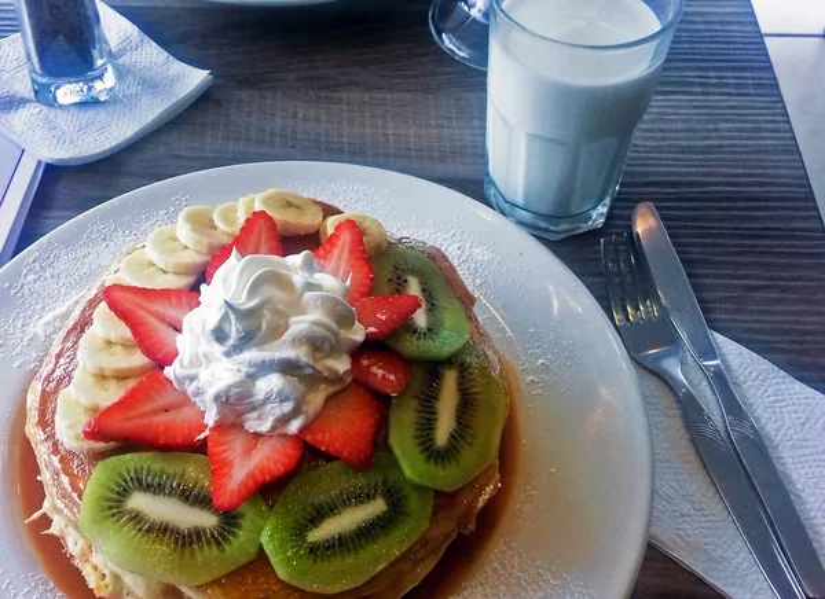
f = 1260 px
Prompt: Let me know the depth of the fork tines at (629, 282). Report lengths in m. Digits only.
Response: 0.537

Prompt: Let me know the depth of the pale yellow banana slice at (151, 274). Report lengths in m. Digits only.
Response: 0.475

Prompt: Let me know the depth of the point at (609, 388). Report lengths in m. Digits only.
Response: 0.476

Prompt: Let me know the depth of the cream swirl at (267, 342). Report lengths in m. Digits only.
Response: 0.422

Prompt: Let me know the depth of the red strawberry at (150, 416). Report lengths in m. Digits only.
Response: 0.422

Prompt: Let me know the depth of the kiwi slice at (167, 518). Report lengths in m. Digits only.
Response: 0.409

